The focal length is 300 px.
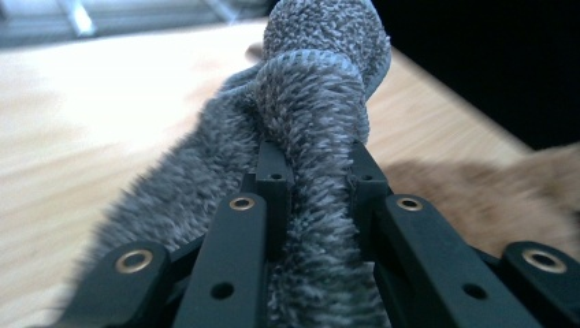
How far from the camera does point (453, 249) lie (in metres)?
0.060

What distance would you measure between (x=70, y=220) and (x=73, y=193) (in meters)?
0.024

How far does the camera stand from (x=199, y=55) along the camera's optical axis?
38.8 centimetres

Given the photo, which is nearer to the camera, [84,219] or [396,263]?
[396,263]

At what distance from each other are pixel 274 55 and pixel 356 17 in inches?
1.40

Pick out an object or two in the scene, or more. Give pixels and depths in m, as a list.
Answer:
- scarf [315,82]: 0.099 m

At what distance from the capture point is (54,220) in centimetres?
21.3

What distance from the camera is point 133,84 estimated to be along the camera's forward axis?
322 mm

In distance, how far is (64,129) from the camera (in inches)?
10.40

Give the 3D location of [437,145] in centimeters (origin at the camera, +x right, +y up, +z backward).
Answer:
(19.6, 2.5, -39.5)

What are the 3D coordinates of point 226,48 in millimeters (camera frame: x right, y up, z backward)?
(-89, 162, -414)

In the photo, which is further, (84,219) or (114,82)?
(114,82)

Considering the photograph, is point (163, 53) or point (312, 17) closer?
point (312, 17)

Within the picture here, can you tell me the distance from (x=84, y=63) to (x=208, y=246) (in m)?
0.359

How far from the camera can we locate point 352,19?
11.4 cm

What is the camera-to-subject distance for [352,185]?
86 millimetres

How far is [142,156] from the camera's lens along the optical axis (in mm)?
267

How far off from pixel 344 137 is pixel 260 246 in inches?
1.93
